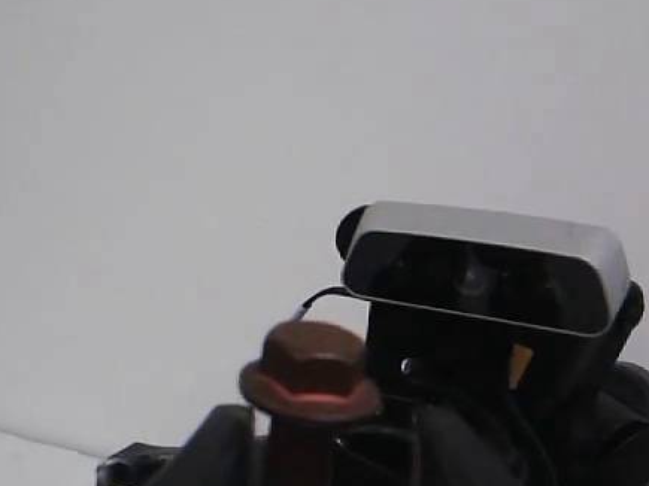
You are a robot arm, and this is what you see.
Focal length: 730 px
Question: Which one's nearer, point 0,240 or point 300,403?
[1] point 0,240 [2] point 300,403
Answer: 2

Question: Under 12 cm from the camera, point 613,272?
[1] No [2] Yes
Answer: 1

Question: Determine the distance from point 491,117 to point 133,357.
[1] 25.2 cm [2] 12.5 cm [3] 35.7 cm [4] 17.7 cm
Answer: 3

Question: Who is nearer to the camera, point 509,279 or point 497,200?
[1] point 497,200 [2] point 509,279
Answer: 2

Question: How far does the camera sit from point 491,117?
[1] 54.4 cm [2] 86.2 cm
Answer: 1

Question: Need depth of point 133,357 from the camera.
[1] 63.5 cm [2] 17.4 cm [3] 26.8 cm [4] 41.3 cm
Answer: 1

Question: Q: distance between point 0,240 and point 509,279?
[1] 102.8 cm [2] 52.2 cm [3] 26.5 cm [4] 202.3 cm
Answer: 2

